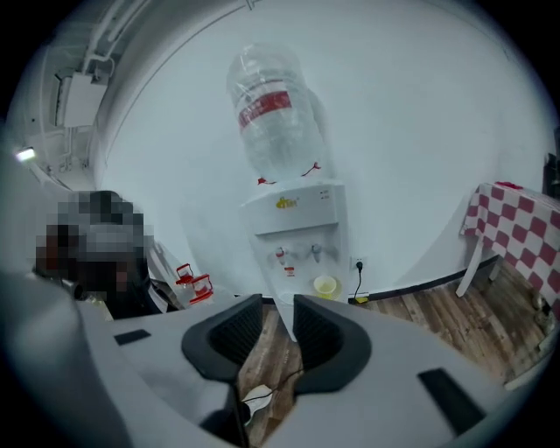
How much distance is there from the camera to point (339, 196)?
288 mm

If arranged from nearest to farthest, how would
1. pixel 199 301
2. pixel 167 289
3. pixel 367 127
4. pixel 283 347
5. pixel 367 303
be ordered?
pixel 367 127, pixel 199 301, pixel 283 347, pixel 367 303, pixel 167 289

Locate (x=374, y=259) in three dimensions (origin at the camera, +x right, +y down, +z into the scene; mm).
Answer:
(494, 180, 599)

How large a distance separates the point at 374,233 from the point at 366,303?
488 millimetres

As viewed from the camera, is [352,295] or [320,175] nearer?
[320,175]

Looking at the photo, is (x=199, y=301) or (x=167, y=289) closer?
(x=199, y=301)

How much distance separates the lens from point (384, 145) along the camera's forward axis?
0.41m

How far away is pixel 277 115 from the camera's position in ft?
0.92

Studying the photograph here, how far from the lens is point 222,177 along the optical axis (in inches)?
25.14

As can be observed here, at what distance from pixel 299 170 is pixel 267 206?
15.1cm

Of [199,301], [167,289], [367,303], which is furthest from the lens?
[167,289]

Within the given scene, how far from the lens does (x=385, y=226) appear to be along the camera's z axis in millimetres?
530

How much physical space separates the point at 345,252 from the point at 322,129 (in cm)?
48.2

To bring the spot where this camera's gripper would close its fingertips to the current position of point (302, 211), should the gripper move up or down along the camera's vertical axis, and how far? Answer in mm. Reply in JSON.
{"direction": "up", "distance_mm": 87}

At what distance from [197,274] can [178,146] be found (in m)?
1.02

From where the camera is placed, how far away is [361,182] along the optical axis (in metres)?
0.50

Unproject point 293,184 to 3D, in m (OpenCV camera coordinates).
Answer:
(0.034, -0.109, 0.341)

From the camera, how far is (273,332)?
68.2cm

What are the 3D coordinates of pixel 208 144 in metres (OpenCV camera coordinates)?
(-0.383, -0.427, 0.590)

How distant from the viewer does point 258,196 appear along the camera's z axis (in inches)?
14.02

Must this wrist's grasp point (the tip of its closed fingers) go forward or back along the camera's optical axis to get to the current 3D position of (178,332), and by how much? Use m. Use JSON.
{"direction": "back", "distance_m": 0.065}

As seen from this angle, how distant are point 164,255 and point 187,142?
45.62 inches

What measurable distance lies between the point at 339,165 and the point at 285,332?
0.94 metres

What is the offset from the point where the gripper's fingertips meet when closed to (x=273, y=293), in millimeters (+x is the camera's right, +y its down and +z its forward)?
(-21, 206, 362)

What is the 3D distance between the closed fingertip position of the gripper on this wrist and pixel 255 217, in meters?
0.27

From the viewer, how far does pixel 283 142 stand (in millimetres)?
318

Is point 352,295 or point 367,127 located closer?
point 367,127
